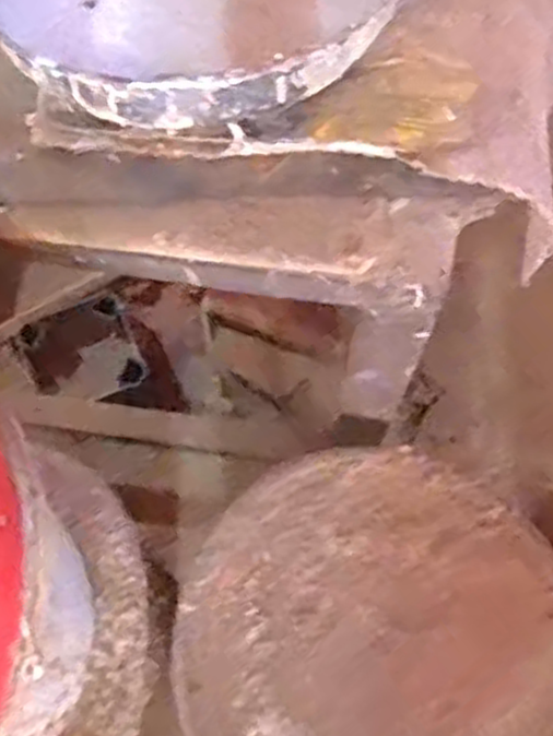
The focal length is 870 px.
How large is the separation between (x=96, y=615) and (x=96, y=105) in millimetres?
467

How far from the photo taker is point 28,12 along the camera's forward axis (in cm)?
48.7

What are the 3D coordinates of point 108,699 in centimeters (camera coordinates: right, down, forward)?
(-13.8, 26.8, 73.8)

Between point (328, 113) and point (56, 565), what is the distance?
0.378 m

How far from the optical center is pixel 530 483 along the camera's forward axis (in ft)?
3.714

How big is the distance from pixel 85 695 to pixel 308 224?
0.456 m

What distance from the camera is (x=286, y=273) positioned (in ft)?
1.687

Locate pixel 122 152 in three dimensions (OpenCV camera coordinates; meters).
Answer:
(-0.092, -0.130, 0.509)

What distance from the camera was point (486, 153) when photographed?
1.660ft

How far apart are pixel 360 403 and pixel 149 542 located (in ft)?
1.580

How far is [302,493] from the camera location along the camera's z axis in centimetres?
77.4

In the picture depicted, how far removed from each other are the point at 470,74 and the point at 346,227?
0.390ft

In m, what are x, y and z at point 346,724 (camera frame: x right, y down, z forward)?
(0.054, 0.278, 0.725)

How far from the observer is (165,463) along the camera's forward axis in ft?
3.848

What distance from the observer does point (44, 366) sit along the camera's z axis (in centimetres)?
114.6

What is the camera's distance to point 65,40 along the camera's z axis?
0.484 meters

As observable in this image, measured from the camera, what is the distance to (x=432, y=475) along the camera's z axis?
75.9 centimetres

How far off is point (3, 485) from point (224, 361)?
2.554 ft
